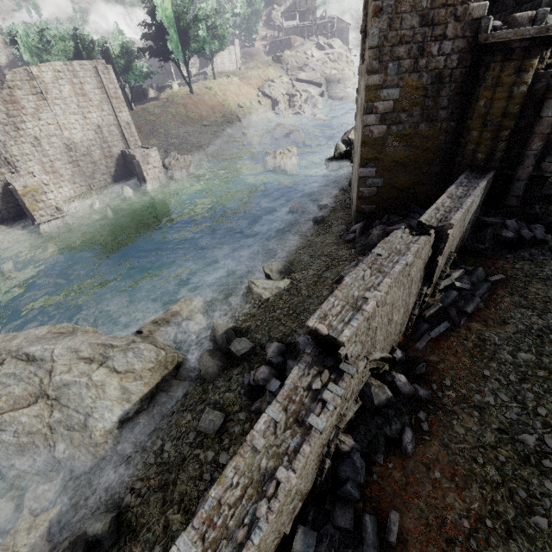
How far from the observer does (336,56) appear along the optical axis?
65.6 m

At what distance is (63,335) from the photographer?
9633mm

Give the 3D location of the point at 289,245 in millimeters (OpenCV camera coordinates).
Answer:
(748, -1713, 15445)

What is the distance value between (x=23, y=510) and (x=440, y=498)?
10677mm

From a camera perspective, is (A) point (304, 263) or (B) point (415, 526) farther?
(A) point (304, 263)

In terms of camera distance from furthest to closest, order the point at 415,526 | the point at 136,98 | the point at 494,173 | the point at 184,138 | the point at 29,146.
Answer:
1. the point at 136,98
2. the point at 184,138
3. the point at 29,146
4. the point at 494,173
5. the point at 415,526

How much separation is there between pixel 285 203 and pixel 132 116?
2917 centimetres

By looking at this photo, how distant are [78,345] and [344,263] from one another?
387 inches

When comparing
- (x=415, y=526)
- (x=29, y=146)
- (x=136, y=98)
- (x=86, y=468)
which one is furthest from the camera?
(x=136, y=98)

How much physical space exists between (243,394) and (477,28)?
1400 cm

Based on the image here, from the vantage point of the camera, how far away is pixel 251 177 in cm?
2742

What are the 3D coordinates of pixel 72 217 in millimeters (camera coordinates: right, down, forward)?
(-17145, -4914, 23297)

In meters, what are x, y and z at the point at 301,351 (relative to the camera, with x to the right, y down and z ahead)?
(0.75, 2.22, 8.10)

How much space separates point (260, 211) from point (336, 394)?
60.9 ft

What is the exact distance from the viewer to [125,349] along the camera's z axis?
8.86 meters

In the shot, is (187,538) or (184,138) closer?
(187,538)

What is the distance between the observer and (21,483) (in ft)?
28.2

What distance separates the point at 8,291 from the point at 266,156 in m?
23.3

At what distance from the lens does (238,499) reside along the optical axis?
407 centimetres

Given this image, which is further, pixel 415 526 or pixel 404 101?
pixel 404 101

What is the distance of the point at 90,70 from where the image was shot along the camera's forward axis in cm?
2347

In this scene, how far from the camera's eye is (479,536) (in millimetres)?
4656

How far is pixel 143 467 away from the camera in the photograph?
7.47m
